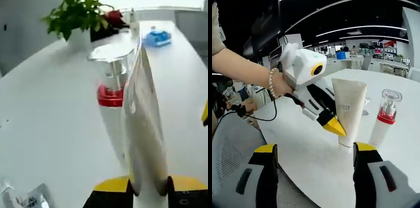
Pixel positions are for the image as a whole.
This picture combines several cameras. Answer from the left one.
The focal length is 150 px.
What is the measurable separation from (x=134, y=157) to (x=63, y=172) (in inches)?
7.67

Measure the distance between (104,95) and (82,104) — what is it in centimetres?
23.9

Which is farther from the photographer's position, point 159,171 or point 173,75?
point 173,75

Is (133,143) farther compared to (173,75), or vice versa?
(173,75)

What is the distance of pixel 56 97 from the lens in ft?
1.442

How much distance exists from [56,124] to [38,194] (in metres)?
0.165

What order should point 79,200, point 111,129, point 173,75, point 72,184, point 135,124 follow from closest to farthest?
point 135,124 < point 111,129 < point 79,200 < point 72,184 < point 173,75

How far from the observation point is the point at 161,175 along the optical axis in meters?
0.083

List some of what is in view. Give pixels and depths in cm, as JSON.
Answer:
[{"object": "plant", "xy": [78, 14], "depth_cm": 71.8}, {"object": "bench", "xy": [27, 135], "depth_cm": 33.1}]

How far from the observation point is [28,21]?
6.809 ft

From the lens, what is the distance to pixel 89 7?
0.722 meters

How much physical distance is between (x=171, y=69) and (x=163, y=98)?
153 millimetres

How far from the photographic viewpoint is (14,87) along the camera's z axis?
2.098 ft

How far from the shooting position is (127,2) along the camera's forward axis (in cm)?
178.2

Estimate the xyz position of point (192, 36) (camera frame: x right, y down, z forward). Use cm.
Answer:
(77.2, -64.5, 114.9)

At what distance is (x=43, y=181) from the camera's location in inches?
8.83

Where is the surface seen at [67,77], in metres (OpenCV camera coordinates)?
(-0.137, -0.095, 0.542)

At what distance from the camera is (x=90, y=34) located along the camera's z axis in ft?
2.969
